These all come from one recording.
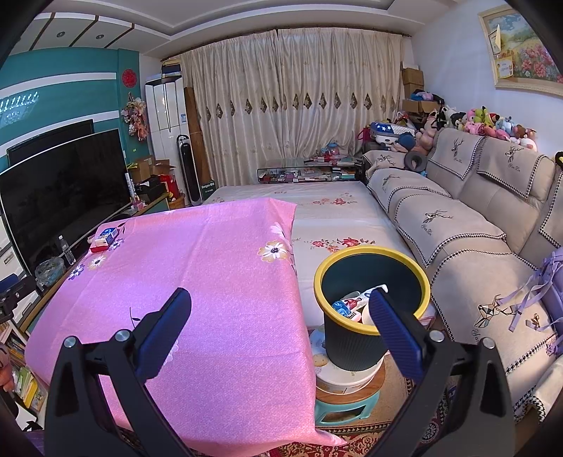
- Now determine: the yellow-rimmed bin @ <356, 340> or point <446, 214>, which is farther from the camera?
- Point <446, 214> sits farther back.
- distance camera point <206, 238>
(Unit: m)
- 0.504 m or so.
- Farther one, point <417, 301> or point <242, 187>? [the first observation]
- Probably point <242, 187>.
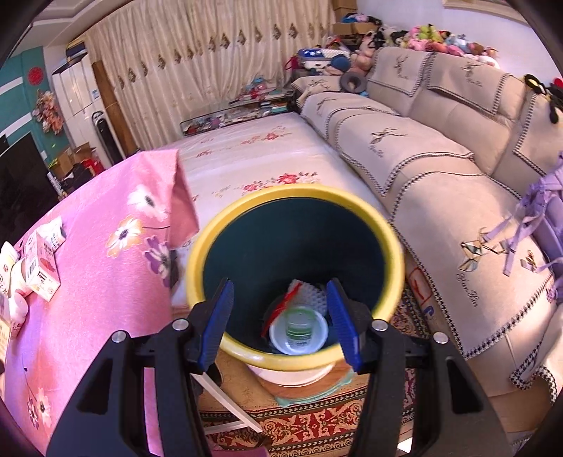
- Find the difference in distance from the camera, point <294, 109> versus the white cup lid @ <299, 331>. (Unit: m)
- That's about 1.779 m.
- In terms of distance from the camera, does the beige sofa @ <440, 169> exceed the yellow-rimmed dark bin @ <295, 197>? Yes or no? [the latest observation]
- Yes.
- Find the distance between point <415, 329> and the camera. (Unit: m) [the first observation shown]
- 0.067 m, roughly.
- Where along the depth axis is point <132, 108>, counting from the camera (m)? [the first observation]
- The depth is 1.903 m.
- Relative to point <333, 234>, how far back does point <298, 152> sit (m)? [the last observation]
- 1.106 m more distance.
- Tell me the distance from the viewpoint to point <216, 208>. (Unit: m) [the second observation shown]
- The depth is 1.109 m.
